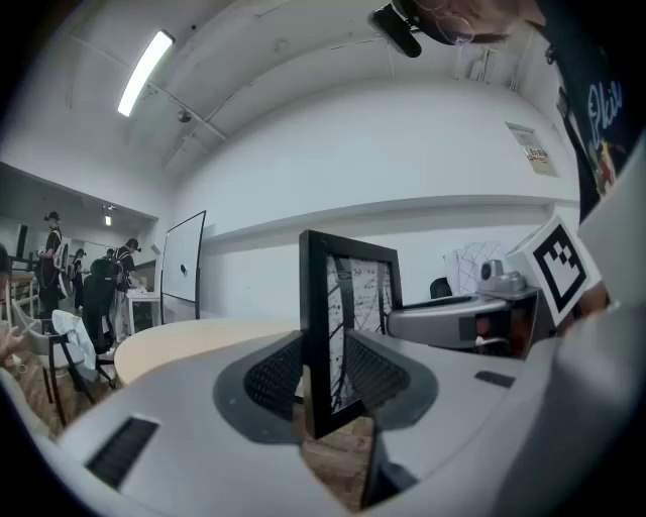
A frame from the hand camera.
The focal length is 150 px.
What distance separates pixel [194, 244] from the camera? Pixel [194, 244] sits 129.1cm from the camera.
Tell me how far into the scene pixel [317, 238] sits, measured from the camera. Relative to the camera, pixel [317, 238] sits at a depth of 10.7cm.
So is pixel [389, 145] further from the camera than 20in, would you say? yes
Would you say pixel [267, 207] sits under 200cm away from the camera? yes
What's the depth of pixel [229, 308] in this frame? In this image, the depth of pixel [229, 308] is roughly 138.3cm.
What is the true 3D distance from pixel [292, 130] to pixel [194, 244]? Measured point to point, pixel [292, 130] and pixel [194, 244] are 152.0cm apart.
